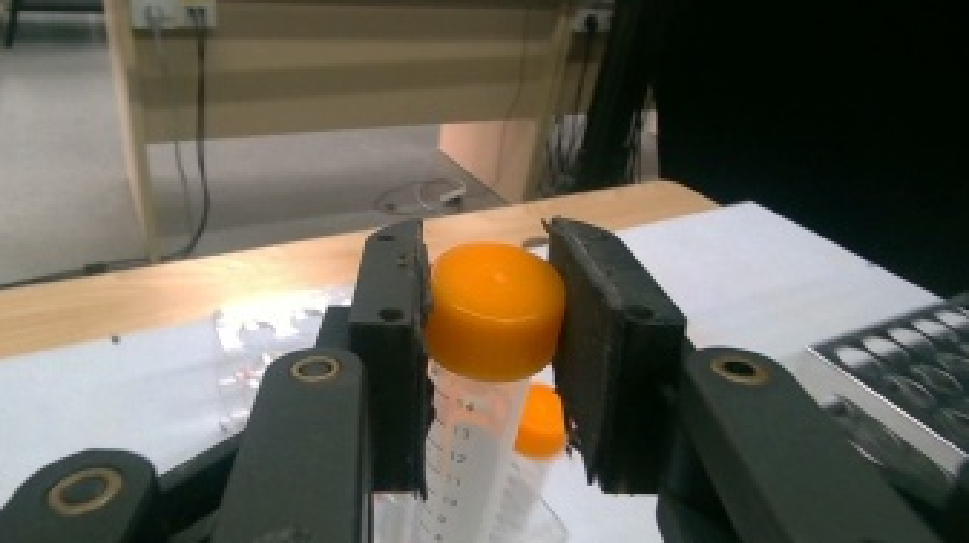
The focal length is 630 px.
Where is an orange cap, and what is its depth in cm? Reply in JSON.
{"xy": [542, 429], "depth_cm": 17.3}
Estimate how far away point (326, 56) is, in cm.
150.8
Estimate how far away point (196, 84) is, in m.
1.407
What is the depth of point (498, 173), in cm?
213.0
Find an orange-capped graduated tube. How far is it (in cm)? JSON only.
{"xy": [496, 285], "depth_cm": 10.1}
